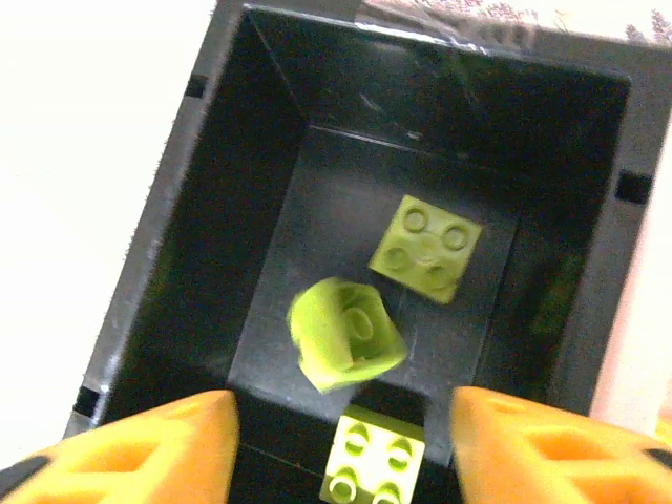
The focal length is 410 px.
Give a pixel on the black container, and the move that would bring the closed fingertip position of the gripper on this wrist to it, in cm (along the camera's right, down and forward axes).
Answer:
(169, 231), offset (-4.7, -4.1, 1.8)

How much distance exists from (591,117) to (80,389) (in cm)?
15.4

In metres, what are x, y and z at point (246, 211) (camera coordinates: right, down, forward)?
(-0.034, -0.015, 0.151)

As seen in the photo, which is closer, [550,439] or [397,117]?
[550,439]

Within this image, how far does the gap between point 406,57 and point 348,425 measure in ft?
0.408

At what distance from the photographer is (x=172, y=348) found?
0.129m

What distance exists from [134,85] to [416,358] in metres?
0.192

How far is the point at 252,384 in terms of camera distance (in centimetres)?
17.7

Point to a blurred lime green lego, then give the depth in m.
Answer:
[345, 336], 0.140 m

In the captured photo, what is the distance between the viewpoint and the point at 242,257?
0.518 feet

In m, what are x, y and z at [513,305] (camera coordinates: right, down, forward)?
(0.059, 0.018, 0.139)

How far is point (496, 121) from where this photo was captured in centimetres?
13.0

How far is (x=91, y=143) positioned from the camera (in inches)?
8.19

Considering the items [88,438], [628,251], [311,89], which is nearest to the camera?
[88,438]

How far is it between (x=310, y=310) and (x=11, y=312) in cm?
16.7

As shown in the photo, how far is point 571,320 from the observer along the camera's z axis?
0.298ft

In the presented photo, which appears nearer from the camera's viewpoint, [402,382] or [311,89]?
[311,89]

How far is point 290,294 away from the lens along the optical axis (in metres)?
0.179

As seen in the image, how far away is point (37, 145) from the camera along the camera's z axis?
213 mm
